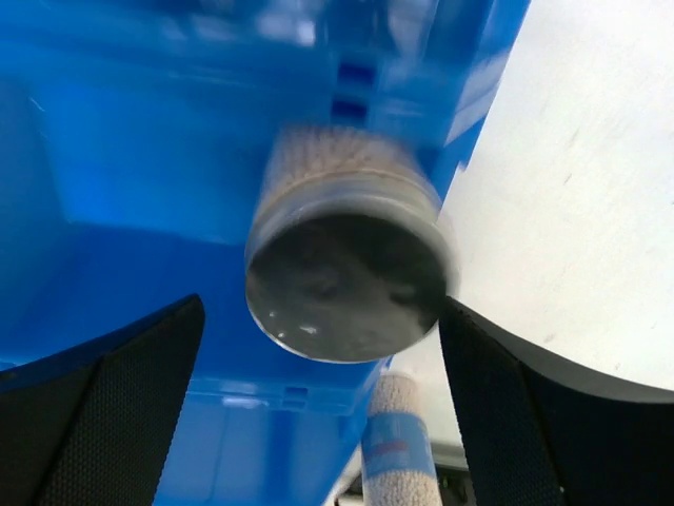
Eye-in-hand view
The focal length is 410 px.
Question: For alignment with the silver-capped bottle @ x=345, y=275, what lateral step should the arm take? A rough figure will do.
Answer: Probably 9 mm right.

